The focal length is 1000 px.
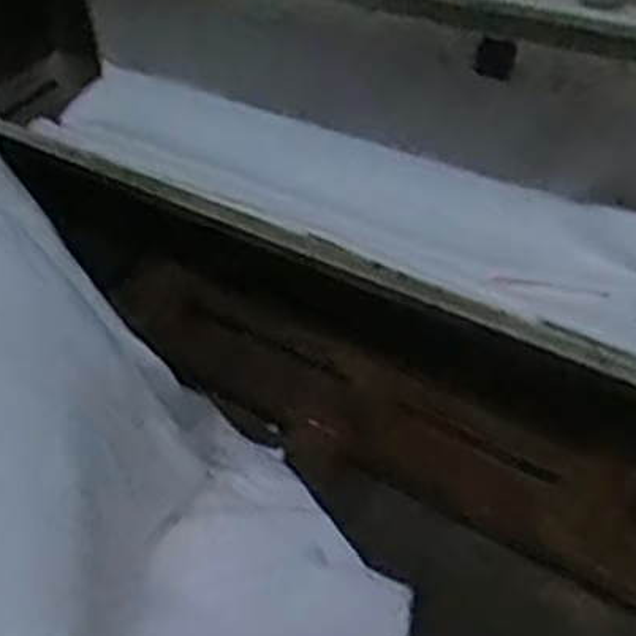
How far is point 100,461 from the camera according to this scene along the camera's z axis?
5.144 ft

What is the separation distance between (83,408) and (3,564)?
0.265 meters

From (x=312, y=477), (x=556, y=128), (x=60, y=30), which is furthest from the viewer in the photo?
(x=60, y=30)

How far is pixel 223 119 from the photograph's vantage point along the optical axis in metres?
1.873

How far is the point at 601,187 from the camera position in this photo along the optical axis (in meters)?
1.450

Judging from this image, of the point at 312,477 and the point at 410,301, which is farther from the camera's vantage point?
the point at 312,477

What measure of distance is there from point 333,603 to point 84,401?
51.4cm

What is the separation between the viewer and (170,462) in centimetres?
166.4

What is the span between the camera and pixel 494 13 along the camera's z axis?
1162mm

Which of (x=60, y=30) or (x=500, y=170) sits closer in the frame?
(x=500, y=170)

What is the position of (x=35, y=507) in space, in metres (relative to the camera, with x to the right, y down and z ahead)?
(-0.433, 0.290, 1.498)

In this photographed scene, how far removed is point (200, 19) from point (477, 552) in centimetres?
102.0

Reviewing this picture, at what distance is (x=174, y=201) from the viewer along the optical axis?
1.683 metres

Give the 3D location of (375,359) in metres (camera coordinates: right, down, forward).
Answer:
(0.112, 0.084, 2.005)

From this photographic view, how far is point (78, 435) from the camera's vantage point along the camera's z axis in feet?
5.080

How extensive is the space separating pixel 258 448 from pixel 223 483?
8.37 inches

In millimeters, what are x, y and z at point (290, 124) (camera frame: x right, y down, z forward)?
(-51, -341, 1787)

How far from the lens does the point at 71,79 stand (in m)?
2.335

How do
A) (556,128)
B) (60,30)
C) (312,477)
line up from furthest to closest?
(60,30), (312,477), (556,128)

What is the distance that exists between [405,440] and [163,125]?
2.549 feet

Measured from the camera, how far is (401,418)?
2.011 metres

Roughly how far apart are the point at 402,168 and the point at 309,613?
2.402 ft
